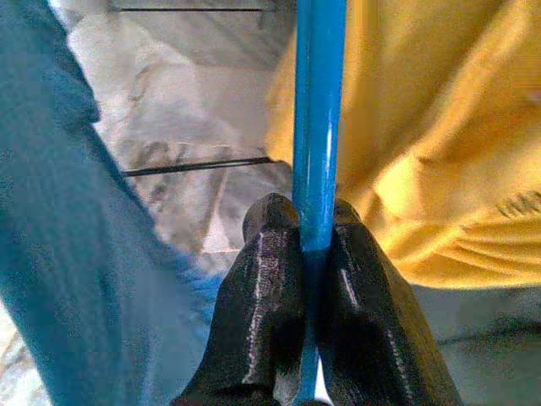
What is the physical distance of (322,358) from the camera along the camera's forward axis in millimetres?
71

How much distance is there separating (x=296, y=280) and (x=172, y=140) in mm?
889

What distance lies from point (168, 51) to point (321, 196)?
110.0 centimetres

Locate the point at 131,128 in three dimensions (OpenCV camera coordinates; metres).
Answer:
(-0.362, -0.183, 0.898)

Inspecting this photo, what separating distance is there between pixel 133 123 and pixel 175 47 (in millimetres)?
296

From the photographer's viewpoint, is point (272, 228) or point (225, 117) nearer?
point (272, 228)

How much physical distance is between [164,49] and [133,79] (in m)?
0.14

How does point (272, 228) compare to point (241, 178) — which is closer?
point (272, 228)

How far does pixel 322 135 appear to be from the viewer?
0.222ft

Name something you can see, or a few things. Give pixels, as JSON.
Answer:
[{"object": "thin blue hanger", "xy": [319, 117]}]

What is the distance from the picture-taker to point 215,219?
2.715ft

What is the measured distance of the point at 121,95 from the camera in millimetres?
939

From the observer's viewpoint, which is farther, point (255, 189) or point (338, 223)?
point (255, 189)

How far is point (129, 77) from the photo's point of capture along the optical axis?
96.9 cm

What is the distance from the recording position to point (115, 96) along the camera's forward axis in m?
0.94

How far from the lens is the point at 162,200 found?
82.8 cm

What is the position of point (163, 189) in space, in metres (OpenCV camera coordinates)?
(-0.260, -0.024, 0.839)

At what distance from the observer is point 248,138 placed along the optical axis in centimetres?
92.9
